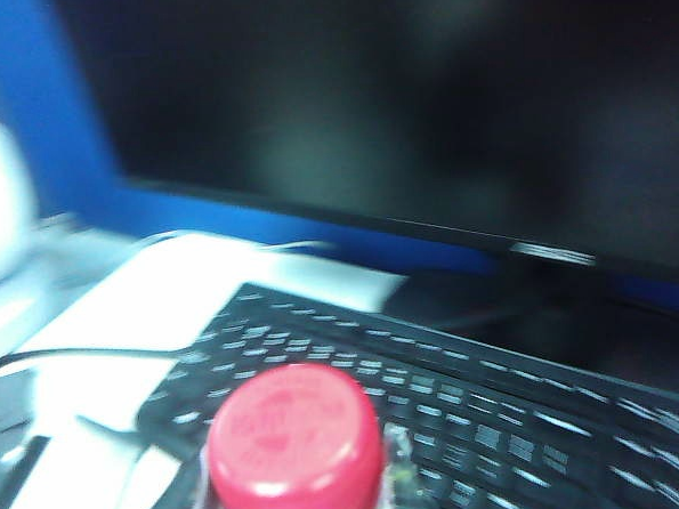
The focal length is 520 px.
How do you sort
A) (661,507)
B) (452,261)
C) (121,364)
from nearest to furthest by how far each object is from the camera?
1. (661,507)
2. (121,364)
3. (452,261)

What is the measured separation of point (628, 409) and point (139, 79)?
360 mm

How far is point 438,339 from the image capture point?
364 millimetres

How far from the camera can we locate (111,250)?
66.6 centimetres

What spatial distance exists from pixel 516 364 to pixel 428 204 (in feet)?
0.419

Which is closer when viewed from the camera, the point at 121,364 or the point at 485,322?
the point at 485,322

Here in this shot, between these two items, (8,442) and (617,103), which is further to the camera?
(8,442)

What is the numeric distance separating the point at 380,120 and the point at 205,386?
21.8 centimetres

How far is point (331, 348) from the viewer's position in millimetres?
373

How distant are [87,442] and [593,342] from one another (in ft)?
1.165

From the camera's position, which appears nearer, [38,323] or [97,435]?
[97,435]

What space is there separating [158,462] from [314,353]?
124mm

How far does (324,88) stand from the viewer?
0.918ft

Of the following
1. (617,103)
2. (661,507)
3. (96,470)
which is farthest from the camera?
(96,470)

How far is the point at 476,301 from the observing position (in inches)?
15.23

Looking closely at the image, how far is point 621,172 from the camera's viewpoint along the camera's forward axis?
0.240m

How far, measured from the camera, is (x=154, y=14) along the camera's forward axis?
296 mm

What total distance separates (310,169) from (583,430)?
0.730 feet

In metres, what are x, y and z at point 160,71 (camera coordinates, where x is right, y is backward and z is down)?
(-0.110, -0.320, -0.112)

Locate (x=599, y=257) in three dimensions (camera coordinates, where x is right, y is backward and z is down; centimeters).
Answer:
(13.6, -27.0, 0.1)

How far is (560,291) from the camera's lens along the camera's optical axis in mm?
338

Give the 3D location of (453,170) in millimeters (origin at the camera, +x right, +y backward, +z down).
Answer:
(61, -277, -45)

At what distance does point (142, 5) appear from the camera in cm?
29.6
